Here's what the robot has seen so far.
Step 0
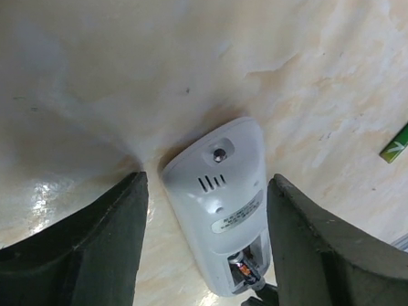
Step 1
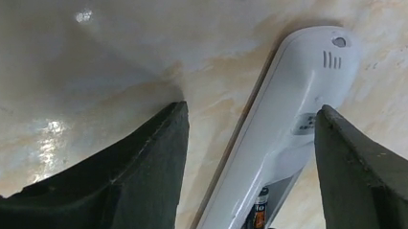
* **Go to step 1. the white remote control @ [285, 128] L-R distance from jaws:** right 15 millimetres
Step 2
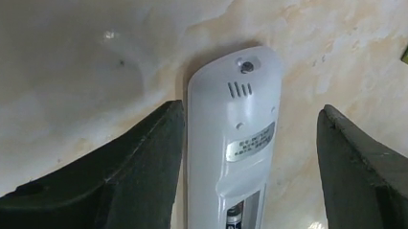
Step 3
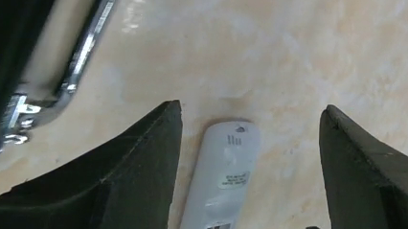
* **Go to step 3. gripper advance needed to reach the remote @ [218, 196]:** 32 millimetres
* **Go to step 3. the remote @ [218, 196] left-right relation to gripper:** left
